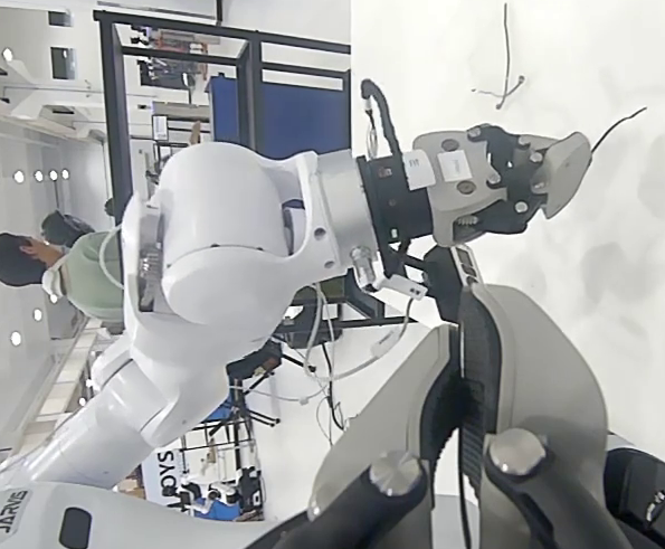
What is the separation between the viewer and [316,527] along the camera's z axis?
0.255 ft

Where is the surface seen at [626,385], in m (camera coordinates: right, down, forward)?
(0.219, 0.080, 0.361)

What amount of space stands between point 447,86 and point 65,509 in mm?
582

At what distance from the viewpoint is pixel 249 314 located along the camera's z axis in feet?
1.137

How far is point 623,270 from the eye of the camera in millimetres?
366

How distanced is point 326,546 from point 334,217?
0.257 metres

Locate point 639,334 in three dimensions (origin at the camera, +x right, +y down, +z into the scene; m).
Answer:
(0.221, 0.041, 0.349)

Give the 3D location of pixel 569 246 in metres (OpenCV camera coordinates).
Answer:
(0.199, -0.025, 0.423)

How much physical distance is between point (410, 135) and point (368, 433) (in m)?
0.670

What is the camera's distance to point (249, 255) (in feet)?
1.035

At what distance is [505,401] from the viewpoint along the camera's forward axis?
0.311 ft

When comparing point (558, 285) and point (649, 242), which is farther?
point (558, 285)

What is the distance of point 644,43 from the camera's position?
0.349 m

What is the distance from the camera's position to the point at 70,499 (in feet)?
1.727

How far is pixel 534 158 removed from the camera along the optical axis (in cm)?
32.1

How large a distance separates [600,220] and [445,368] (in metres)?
0.339

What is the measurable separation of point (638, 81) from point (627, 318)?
0.168 m

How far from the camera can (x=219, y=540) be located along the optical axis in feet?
1.754

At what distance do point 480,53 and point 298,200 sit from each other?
0.327 metres

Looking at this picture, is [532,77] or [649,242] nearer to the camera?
[649,242]
